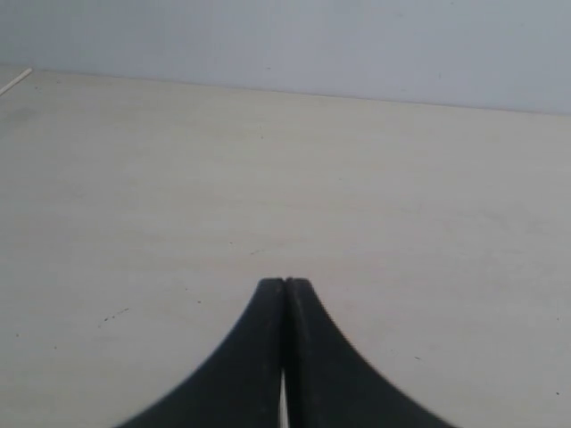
Using depth, how far is the table located at <268, 178> from the point at <410, 409>, in inches? Just the number.
16.6

Pick the farther one: the point at <410, 409> or the table located at <268, 178>.
table located at <268, 178>

Say the depth of the point at <497, 288>. Give it in inches. Just the number.
14.6

What distance separates the point at <83, 403> from the camera, in inches? Just the number.
10.5

What's the range from the camera to the point at <531, 358>, in inches? Just the number.
12.4

How far do you reckon the point at <497, 288> is from the point at <345, 139>, in inches? Just the number.
10.7

